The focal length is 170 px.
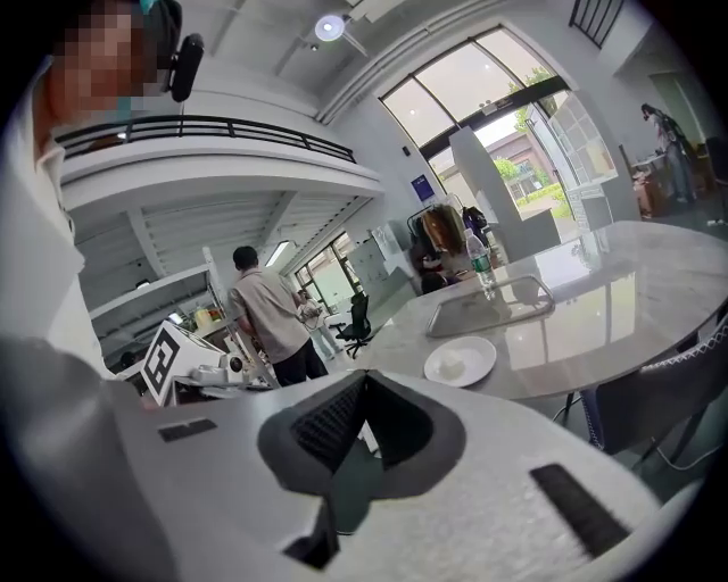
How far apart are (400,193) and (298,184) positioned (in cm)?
212.5

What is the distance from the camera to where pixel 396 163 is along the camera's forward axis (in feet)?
10.065

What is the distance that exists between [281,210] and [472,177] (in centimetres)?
268.5

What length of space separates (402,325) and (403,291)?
2660 millimetres

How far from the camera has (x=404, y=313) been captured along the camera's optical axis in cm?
80.2

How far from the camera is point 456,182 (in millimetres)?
2973

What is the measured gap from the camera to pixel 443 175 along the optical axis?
3046mm

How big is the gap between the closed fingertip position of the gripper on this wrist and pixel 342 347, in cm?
374.4

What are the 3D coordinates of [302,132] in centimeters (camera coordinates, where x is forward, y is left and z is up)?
(256.3, 125.1, 296.0)

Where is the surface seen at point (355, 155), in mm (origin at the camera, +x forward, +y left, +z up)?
(3458, 258, 3036)

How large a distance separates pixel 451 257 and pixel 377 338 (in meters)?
2.719

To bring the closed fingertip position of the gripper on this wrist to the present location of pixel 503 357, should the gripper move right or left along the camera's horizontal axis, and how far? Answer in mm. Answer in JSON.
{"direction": "right", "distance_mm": 271}

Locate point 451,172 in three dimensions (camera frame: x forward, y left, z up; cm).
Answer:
(295.7, -174.2, 232.0)

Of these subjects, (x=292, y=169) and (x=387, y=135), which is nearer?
(x=292, y=169)

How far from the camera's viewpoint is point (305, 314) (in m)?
3.223

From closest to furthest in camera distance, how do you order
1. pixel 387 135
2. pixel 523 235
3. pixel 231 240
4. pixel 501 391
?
pixel 501 391
pixel 523 235
pixel 231 240
pixel 387 135

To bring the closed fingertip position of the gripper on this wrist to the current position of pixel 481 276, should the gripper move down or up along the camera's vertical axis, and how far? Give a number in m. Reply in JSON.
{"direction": "up", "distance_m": 0.083}

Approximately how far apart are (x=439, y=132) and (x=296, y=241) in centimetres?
427.4

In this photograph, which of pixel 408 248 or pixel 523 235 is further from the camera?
pixel 408 248

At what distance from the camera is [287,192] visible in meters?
2.218

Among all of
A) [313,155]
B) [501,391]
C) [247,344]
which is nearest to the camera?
[501,391]

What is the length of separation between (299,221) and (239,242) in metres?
1.323

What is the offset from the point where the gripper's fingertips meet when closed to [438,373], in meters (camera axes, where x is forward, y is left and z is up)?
(0.210, -0.156, -0.131)

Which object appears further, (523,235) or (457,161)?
(457,161)

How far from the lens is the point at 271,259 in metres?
3.692

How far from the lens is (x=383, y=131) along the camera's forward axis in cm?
294.7

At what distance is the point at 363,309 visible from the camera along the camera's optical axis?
281.3 cm
